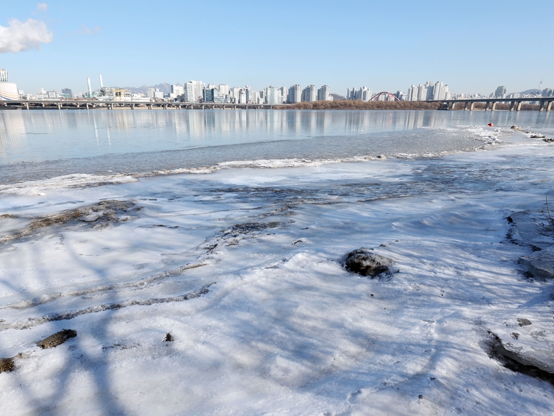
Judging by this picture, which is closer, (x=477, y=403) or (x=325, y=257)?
(x=477, y=403)

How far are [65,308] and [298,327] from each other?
2.35m

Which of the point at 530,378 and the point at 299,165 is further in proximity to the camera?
the point at 299,165

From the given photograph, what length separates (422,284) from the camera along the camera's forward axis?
11.8 feet

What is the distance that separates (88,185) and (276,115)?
2614 inches

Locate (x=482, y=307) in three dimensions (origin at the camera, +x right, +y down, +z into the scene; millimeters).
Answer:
(2020, 975, 3168)

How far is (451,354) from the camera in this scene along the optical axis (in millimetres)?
2499

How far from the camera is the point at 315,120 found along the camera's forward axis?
5080cm

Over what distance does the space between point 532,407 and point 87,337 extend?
333 cm

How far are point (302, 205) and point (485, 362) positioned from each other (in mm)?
5005

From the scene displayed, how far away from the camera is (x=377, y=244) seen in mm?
4647

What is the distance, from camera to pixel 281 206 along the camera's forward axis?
7.11 metres

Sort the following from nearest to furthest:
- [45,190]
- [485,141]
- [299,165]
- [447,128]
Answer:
1. [45,190]
2. [299,165]
3. [485,141]
4. [447,128]

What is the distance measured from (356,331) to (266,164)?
10.9 meters

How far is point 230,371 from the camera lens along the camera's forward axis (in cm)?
239

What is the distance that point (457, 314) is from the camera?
301 centimetres

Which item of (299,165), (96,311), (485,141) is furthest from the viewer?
(485,141)

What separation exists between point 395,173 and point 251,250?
28.5 ft

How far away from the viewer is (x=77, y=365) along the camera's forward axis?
2365 mm

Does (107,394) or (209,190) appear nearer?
(107,394)

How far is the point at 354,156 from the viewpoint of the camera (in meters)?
15.9

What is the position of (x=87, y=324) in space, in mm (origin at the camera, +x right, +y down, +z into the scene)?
(-1755, 1079, 2829)

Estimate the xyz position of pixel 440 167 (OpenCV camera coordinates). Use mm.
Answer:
(6753, -1692, 13247)
